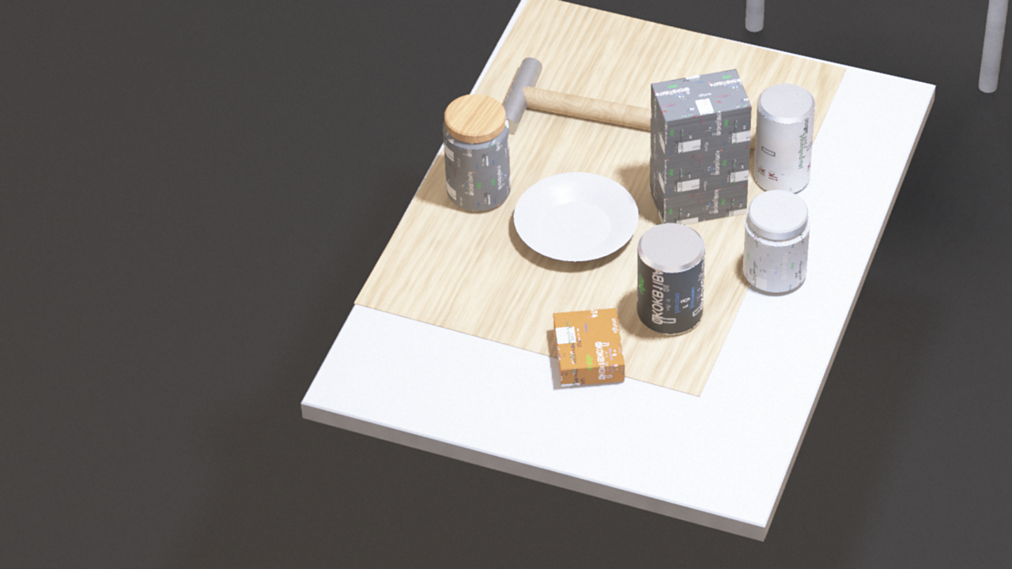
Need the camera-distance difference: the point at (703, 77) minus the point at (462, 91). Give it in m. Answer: Around -1.18 metres
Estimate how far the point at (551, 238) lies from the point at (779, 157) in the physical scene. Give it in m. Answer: Around 0.28 metres
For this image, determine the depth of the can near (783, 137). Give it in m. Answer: Around 3.22 metres
